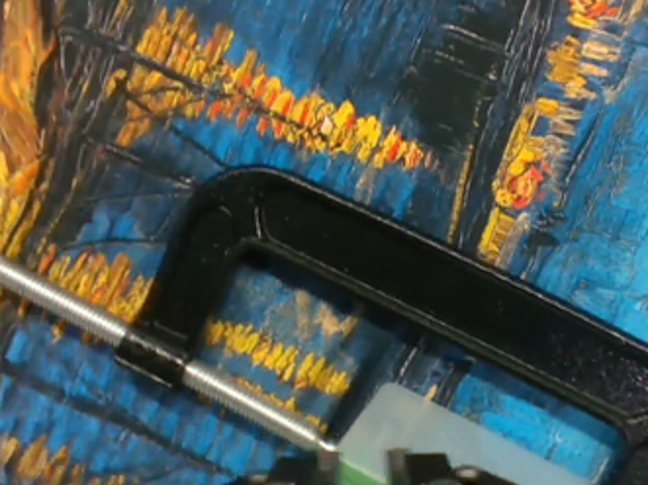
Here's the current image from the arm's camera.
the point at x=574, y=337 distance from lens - 43.8 cm.
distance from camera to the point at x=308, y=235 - 46.4 cm.
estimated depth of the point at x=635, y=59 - 42.5 cm.
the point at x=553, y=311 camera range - 43.9 cm.
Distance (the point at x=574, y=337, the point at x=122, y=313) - 24.9 cm.
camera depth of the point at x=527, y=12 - 43.5 cm.
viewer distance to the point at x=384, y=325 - 47.3 cm.
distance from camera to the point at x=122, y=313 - 50.7 cm.
